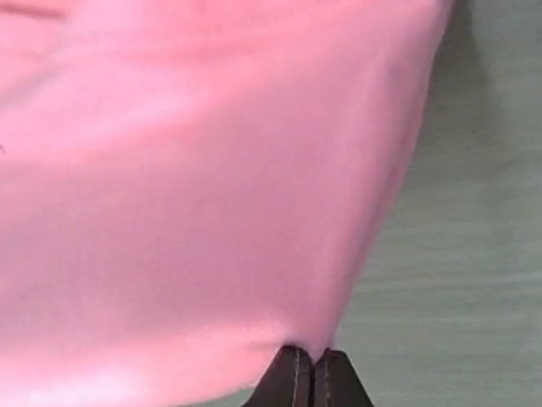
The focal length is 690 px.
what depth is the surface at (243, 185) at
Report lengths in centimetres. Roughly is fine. About 24cm.
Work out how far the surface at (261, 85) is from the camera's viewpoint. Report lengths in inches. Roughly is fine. That's 9in.
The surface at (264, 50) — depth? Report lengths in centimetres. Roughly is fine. Roughly 24cm from the viewpoint.
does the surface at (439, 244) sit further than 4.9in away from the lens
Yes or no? Yes.
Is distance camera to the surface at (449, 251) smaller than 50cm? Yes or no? Yes.
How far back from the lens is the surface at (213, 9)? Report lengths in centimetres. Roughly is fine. About 25cm.
